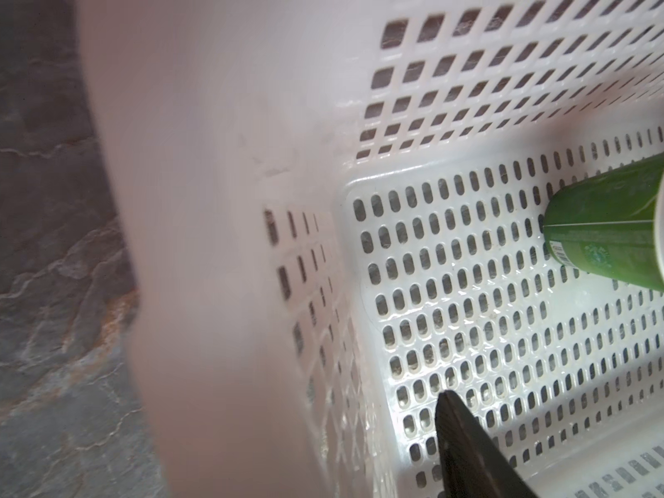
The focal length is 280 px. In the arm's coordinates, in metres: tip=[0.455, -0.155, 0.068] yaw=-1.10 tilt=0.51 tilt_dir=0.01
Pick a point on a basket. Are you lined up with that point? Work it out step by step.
Basket: pixel (404, 277)
Spot straight below the gripper: (346, 349)
Error right in the picture ≈ 0.030 m
Error up in the picture ≈ 0.034 m
Picture right, in the arm's axes = (cos(yaw), sin(yaw)) = (cos(-1.10), sin(-1.10)) = (0.454, -0.891)
Picture up, in the arm's axes = (-sin(yaw), cos(yaw)) = (0.891, 0.454)
Move = error right * picture right + error up * picture up = 0.030 * (0.454, -0.891) + 0.034 * (0.891, 0.454) = (0.044, -0.011) m
Target = tip + move = (0.455, -0.155) + (0.044, -0.011) = (0.499, -0.166) m
Length of the move = sqrt(0.044^2 + (-0.011)^2) = 0.045 m
Lined up (within 0.02 m)? 0.045 >= 0.02, so no
